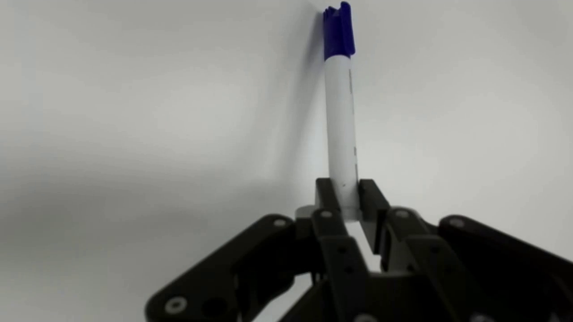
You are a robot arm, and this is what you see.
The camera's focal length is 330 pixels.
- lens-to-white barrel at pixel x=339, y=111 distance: 17.5 cm.
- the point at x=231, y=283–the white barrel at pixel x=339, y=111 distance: 11.3 cm.
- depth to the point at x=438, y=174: 26.5 cm.
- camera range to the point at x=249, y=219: 19.0 cm.
